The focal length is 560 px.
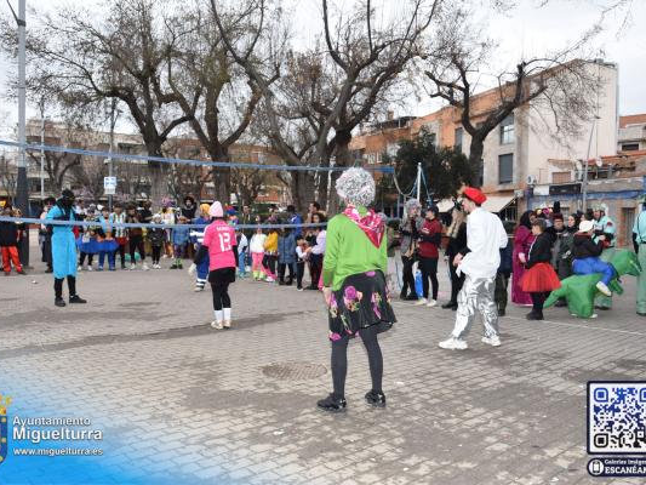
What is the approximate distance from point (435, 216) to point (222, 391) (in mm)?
6465

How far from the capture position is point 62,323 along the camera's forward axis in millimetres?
8413

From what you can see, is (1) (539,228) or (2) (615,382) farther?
(1) (539,228)

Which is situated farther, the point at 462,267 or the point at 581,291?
the point at 581,291

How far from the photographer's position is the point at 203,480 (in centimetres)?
344

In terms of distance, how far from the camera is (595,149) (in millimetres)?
45647

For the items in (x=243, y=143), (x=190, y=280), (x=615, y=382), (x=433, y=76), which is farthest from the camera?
(x=243, y=143)

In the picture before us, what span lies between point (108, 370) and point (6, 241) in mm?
11030

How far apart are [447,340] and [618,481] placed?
378 centimetres

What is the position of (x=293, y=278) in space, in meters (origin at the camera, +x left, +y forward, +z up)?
(0.80, 15.37, -0.98)

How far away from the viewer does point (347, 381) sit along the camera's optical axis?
18.3 ft

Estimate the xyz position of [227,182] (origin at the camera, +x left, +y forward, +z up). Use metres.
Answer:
(4.63, 27.11, 2.90)

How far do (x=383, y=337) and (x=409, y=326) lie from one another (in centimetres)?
101

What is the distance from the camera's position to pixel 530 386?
552 cm

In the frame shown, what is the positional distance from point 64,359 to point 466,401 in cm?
435

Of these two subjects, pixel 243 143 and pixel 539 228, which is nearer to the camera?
pixel 539 228

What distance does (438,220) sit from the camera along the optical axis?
10.6 metres

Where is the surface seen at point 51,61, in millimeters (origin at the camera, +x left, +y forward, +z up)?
(10760, 22081, 7181)

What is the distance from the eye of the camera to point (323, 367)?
20.0ft

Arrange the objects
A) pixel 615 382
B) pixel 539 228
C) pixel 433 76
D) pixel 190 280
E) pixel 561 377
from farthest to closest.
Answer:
pixel 433 76 → pixel 190 280 → pixel 539 228 → pixel 561 377 → pixel 615 382

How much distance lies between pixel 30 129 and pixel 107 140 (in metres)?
12.2

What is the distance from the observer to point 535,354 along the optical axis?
684 cm

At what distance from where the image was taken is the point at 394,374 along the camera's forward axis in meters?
5.93
